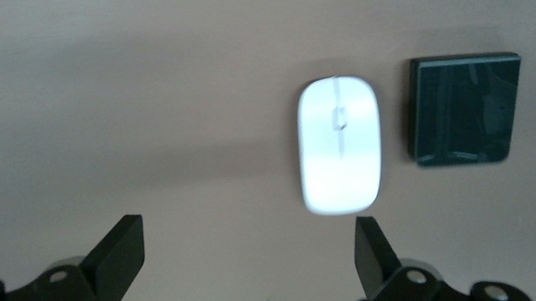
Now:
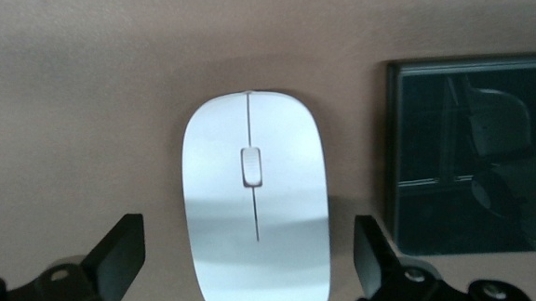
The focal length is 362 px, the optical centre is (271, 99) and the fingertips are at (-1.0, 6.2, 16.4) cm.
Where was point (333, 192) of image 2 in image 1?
[381, 137]
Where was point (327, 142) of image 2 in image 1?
[378, 106]
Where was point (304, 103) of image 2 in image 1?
[366, 83]
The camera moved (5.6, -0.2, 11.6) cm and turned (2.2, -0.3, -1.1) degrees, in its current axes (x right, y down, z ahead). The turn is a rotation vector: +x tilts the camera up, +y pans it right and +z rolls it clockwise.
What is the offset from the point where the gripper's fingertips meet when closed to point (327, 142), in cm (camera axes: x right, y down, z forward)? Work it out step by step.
Same point in image 1: (378, 106)
Lens distortion: small
Corrected for the turn = (378, 106) rotated by (-2.2, 0.3, 1.1) degrees = (380, 122)
Disparity in x = 380 − 327 = 53 px
Pixels from centre = 380 − 271 = 109 px
Depth = (focal length × move right − pixels from centre × move ahead) ÷ disparity = (362 × 5.6 − 109 × 11.6) ÷ 53 = (2027.2 − 1264.4) ÷ 53 = 762.8 ÷ 53 = 14.4 cm
Right of the camera = (x − centre x) × depth ÷ focal length = (327 − 271) × 14.4 ÷ 362 = 2.2 cm
Down from the camera = (y − centre y) × depth ÷ focal length = (142 − 99) × 14.4 ÷ 362 = 1.7 cm
Offset = (right, down, depth) − fingertips = (2.2, 1.7, 14.4) − (-1.0, 6.2, 16.4) = (3.2, -4.5, -2.0) cm
Between the fingers? no
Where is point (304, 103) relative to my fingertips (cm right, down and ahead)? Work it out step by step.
Same point in image 1: (366, 83)
Lens distortion: small
Corrected for the turn = (366, 83) rotated by (-2.2, 0.3, 1.1) degrees = (368, 99)
Disparity in x = 368 − 304 = 64 px
Pixels from centre = 368 − 271 = 97 px
Depth = (focal length × move right − pixels from centre × move ahead) ÷ disparity = (362 × 5.6 − 97 × 11.6) ÷ 64 = (2027.2 − 1125.2) ÷ 64 = 902 ÷ 64 = 14.1 cm
Right of the camera = (x − centre x) × depth ÷ focal length = (304 − 271) × 14.1 ÷ 362 = 1.3 cm
Down from the camera = (y − centre y) × depth ÷ focal length = (103 − 99) × 14.1 ÷ 362 = 0.2 cm
Offset = (right, down, depth) − fingertips = (1.3, 0.2, 14.1) − (-1.0, 6.2, 16.4) = (2.3, -6.0, -2.3) cm
Between the fingers? no
